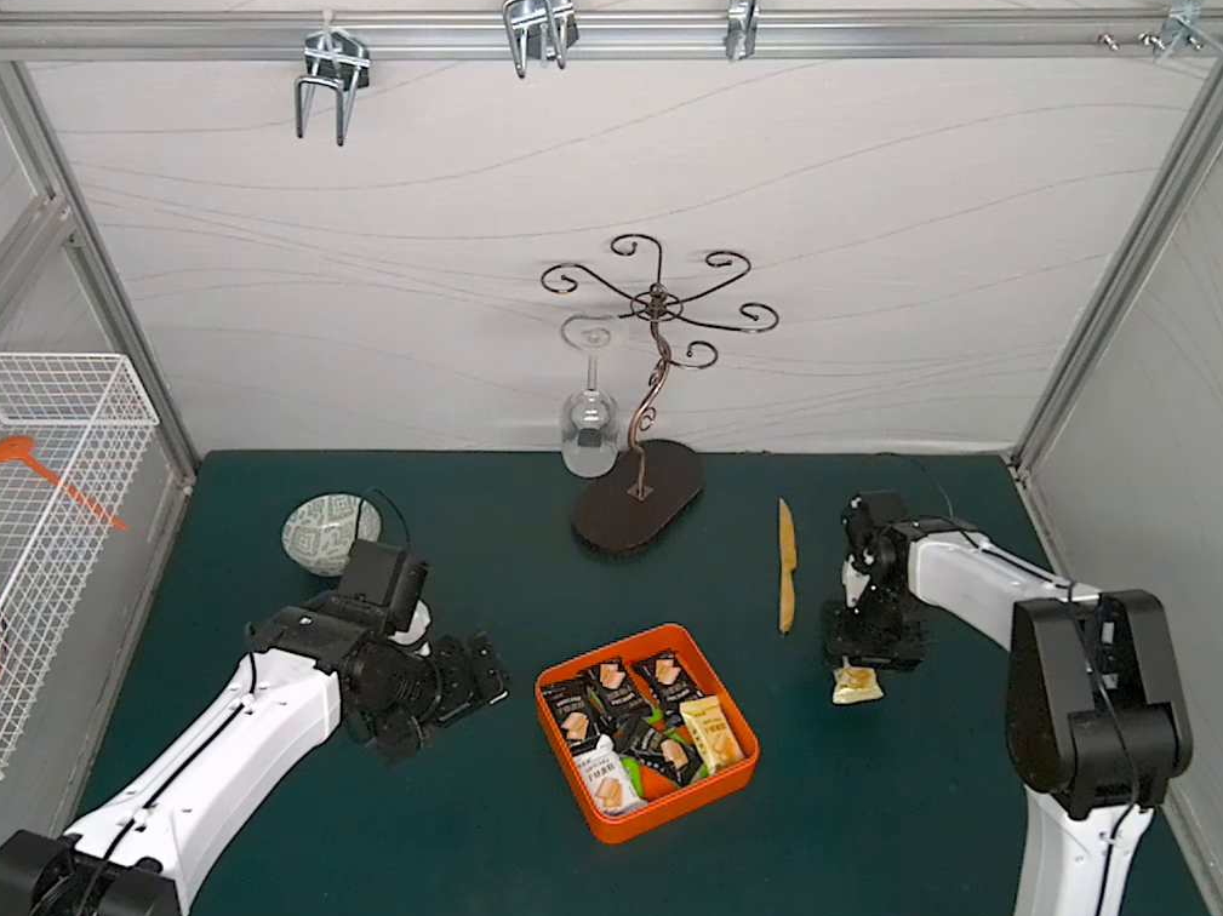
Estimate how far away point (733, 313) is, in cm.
92.4
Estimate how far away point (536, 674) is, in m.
0.953
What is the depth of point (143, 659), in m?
1.047
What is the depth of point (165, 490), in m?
1.237
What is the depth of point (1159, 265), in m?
1.012
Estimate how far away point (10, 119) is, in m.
0.871
